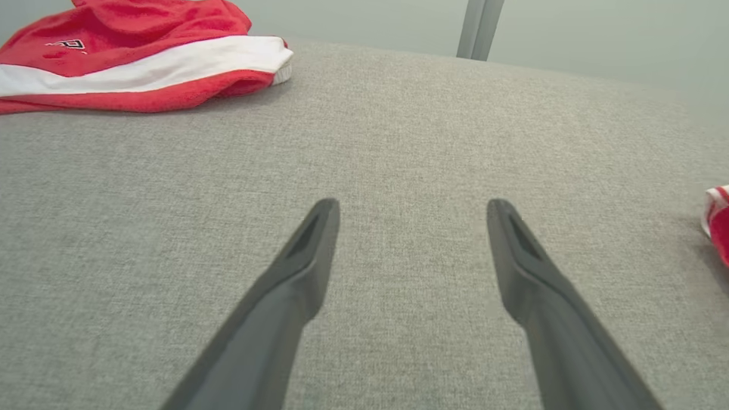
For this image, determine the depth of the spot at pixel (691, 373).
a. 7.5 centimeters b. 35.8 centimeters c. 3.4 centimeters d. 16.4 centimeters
d. 16.4 centimeters
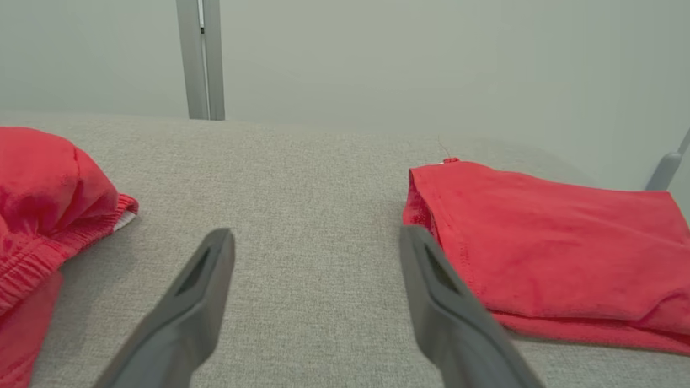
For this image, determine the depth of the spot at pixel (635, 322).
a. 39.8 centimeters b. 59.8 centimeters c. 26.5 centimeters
c. 26.5 centimeters
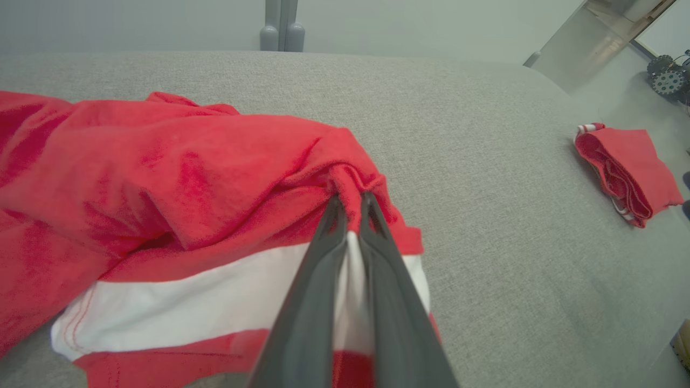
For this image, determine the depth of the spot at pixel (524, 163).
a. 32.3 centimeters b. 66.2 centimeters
a. 32.3 centimeters
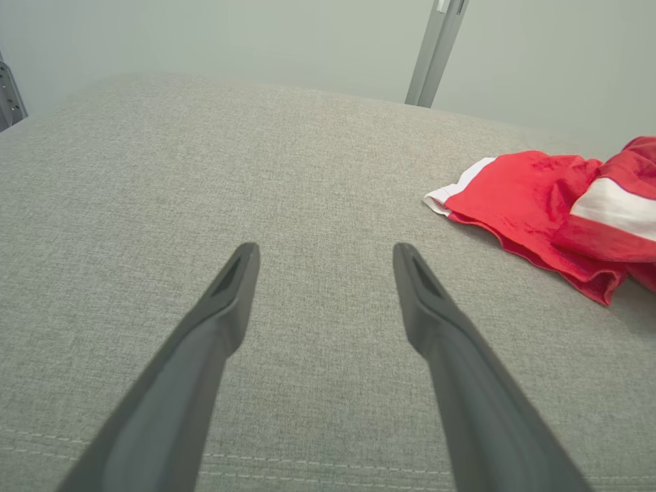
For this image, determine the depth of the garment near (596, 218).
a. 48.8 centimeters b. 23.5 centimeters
b. 23.5 centimeters
